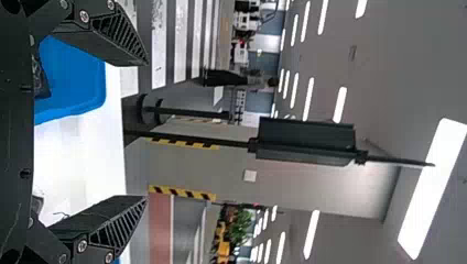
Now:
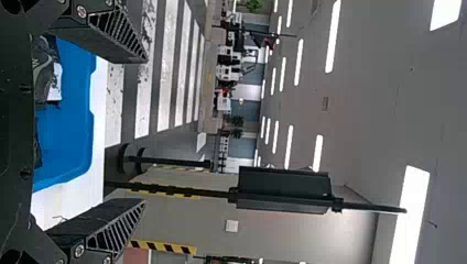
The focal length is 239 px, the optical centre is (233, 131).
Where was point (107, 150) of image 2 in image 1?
[124, 99]
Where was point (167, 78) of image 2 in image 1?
[183, 25]
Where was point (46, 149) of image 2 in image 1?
[55, 78]
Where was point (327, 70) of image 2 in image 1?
[358, 15]
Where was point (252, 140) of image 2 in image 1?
[270, 94]
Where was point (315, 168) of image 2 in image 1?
[336, 122]
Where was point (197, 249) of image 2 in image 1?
[216, 196]
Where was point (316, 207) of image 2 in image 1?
[338, 159]
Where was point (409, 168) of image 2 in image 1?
[444, 122]
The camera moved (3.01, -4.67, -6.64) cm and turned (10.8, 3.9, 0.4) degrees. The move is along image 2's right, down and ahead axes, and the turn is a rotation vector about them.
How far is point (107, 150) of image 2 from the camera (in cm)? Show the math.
Match in image 1: (124, 99)
Lens distortion: small
Without the rotation = (124, 99) rotated by (-10.8, -3.9, -0.4) degrees = (104, 145)
Shift in y = 145 - 150 = -5 px, too small to triangulate
Estimated depth ≈ 210.2 cm
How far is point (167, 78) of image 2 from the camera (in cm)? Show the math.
Match in image 1: (183, 25)
Lens distortion: small
Without the rotation = (183, 25) rotated by (-10.8, -3.9, -0.4) degrees = (169, 74)
Shift in y = 74 - 78 = -4 px, too small to triangulate
Estimated depth ≈ 362.1 cm
